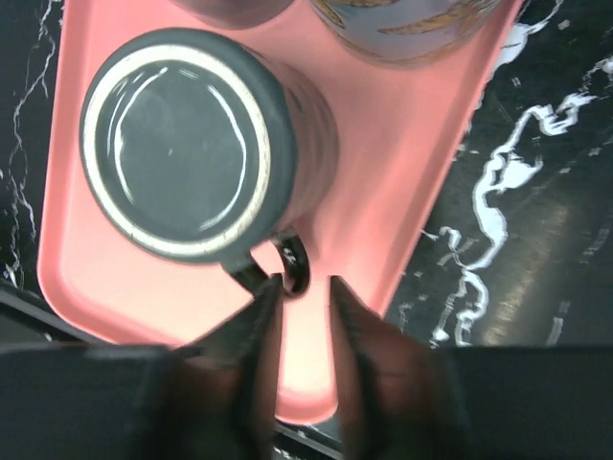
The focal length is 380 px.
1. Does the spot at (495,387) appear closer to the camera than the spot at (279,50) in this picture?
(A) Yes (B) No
(A)
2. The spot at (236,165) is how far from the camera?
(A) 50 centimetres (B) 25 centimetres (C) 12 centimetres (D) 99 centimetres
(C)
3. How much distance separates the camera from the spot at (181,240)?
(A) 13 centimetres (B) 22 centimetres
(A)
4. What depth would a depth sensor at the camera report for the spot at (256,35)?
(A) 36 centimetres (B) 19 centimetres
(B)
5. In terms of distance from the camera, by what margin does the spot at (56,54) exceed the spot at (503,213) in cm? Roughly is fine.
3 centimetres
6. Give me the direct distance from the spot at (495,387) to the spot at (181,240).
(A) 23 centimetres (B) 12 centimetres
(B)
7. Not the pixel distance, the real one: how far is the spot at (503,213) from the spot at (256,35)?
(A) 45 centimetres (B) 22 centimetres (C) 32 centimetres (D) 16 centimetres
(D)
